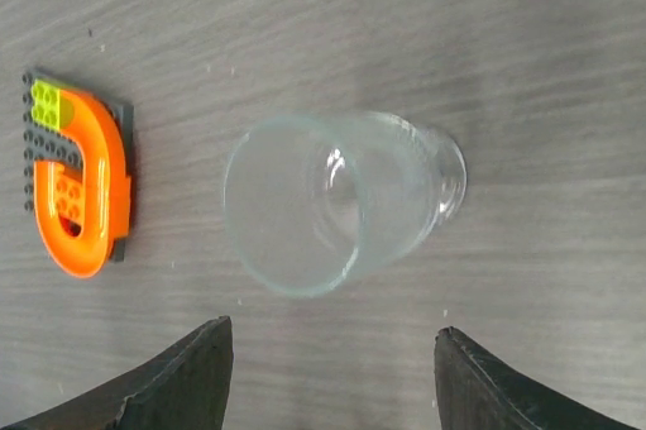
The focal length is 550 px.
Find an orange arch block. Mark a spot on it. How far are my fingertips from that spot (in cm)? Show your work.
Where the fingertips would meet: pixel (328, 337), depth: about 14.9 cm
Orange arch block: pixel (81, 196), depth: about 41.6 cm
Ahead = object depth - fingertip depth = 41.6 - 14.9 = 26.7 cm
Right of the fingertips: about -19.4 cm
Down from the fingertips: about -7.7 cm
Total distance = sqrt(ahead^2 + right^2 + down^2) = sqrt(26.7^2 + (-19.4)^2 + (-7.7)^2) = 33.9 cm
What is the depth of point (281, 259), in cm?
22.2
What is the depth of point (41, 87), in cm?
40.8
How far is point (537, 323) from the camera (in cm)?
27.7
